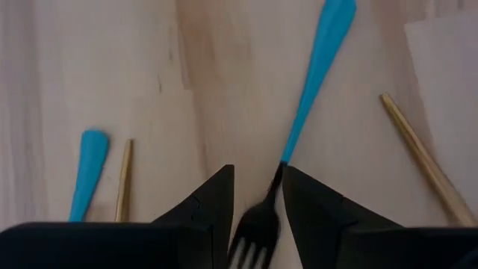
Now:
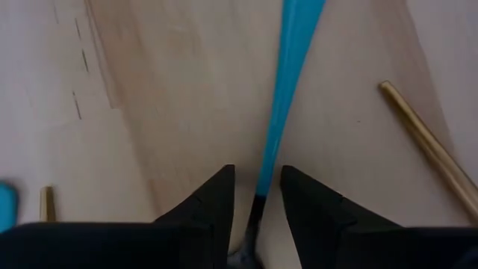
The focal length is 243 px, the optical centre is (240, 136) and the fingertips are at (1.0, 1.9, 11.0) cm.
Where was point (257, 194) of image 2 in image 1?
[282, 159]
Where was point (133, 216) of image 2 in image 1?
[187, 172]
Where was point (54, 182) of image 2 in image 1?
[136, 136]
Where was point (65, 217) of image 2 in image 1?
[138, 166]
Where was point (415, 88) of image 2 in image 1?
[407, 101]
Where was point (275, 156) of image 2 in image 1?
[297, 138]
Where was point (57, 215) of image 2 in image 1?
[134, 161]
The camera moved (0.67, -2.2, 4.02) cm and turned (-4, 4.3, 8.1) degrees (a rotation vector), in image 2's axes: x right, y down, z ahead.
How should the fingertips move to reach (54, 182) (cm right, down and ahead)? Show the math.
In image 1: (136, 136)
Lens distortion: small
Without the rotation = (136, 136) rotated by (4, -4.3, -8.1) degrees = (114, 135)
Shift in x = 114 - 54 = 60 px
Pixels from centre = 114 - 240 = -126 px
Depth = (focal length * move right - pixels from centre * move ahead) / shift = (243 * 0.67 - (-126) * 4.02) / 60 = (162.81 - (-506.52)) / 60 = 669.33 / 60 = 11.2 cm
Right of the camera: about -8.7 cm
Down from the camera: about 2.2 cm
Offset = (right, down, depth) - fingertips = (-8.7, 2.2, 11.2) - (1.0, 1.9, 11.0) = (-9.7, 0.3, 0.2) cm
Would closing now pinch that exact spot? no
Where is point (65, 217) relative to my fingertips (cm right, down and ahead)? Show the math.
In image 1: (138, 166)
Lens distortion: small
Without the rotation = (138, 166) rotated by (4, -4.3, -8.1) degrees = (121, 165)
Shift in x = 121 - 65 = 56 px
Pixels from centre = 121 - 240 = -119 px
Depth = (focal length * move right - pixels from centre * move ahead) / shift = (243 * 0.67 - (-119) * 4.02) / 56 = (162.81 - (-478.38)) / 56 = 641.19 / 56 = 11.4 cm
Right of the camera: about -8.4 cm
Down from the camera: about 3.9 cm
Offset = (right, down, depth) - fingertips = (-8.4, 3.9, 11.4) - (1.0, 1.9, 11.0) = (-9.4, 2.0, 0.4) cm
Would closing now pinch that exact spot? no
